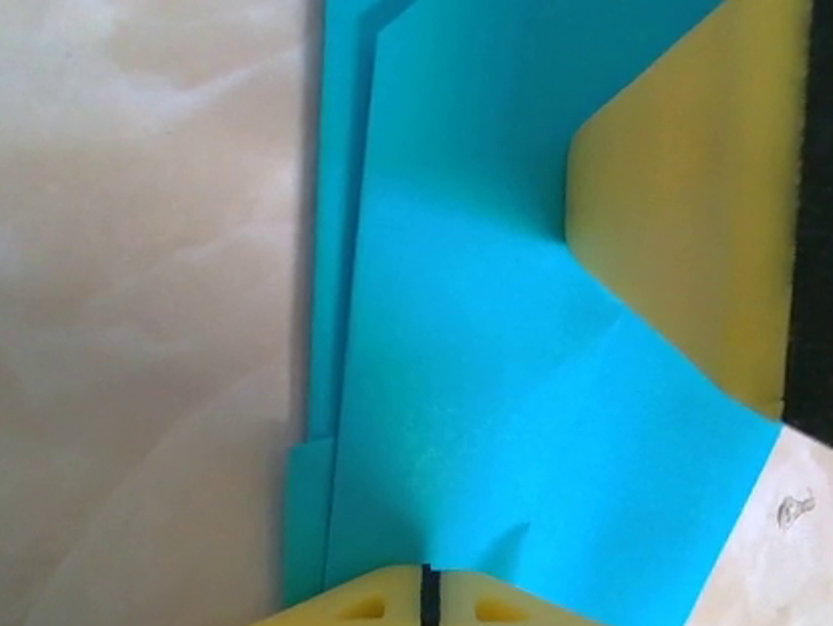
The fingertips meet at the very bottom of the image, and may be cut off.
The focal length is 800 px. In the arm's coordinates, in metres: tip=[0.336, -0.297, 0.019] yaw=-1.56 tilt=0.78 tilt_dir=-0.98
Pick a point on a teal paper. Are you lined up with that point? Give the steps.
Teal paper: at (526, 439)
Spot straight below the gripper: (421, 604)
Gap right in the image ~ 0.015 m
Gap up in the image ~ 0.019 m
Image right, in the arm's axes = (cos(yaw), sin(yaw)) = (cos(-1.56), sin(-1.56)) = (0.011, -1.000)
Image up, in the arm's axes = (-sin(yaw), cos(yaw)) = (1.000, 0.011)
Move = gap right * image right + gap up * image up = 0.015 * (0.011, -1.000) + 0.019 * (1.000, 0.011) = (0.019, -0.015) m
New position = tip + move = (0.336, -0.297) + (0.019, -0.015) = (0.355, -0.312) m
Distance to move = sqrt(0.019**2 + (-0.015)**2) = 0.024 m
Lined up (within 0.02 m)? 0.024 >= 0.02, so no
